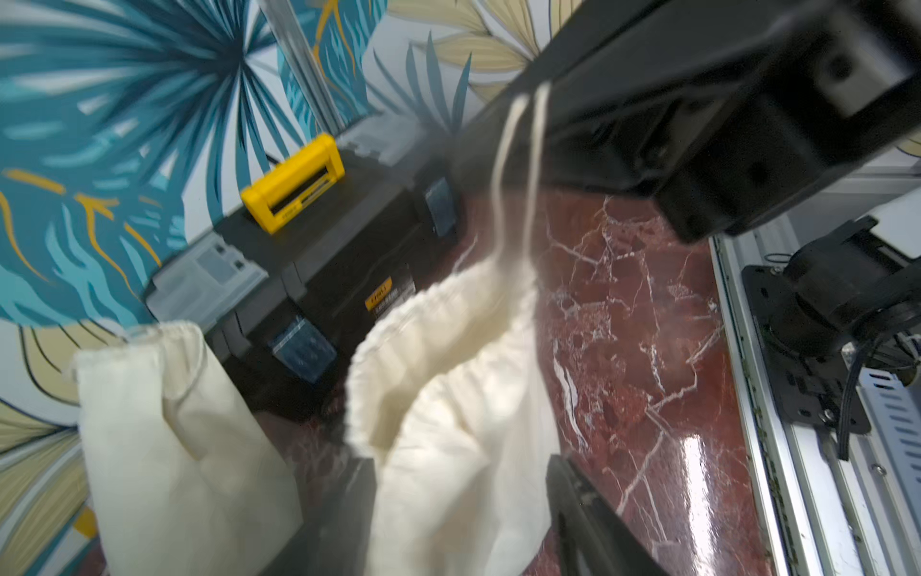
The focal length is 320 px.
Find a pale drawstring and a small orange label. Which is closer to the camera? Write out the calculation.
Pale drawstring: pixel (519, 104), depth ~ 9.3 cm
Small orange label: pixel (385, 286), depth ~ 45.3 cm
Compare the depths: 9.3 < 45.3
Answer: pale drawstring
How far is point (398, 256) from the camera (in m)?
0.451
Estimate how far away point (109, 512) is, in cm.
20.4
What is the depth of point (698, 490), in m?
0.328
